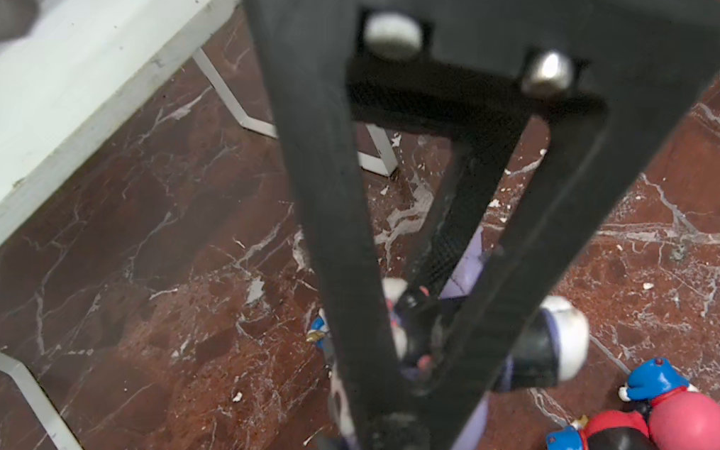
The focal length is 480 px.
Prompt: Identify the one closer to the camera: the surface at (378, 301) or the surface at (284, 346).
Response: the surface at (378, 301)

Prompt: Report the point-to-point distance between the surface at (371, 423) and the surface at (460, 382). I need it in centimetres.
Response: 1.7 centimetres

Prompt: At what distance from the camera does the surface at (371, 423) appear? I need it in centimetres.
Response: 7.9 centimetres

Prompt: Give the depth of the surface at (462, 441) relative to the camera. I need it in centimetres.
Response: 8.7 centimetres

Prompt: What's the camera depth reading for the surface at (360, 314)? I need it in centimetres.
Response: 7.3 centimetres

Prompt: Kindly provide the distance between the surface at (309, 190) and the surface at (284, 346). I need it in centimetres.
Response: 27.0 centimetres

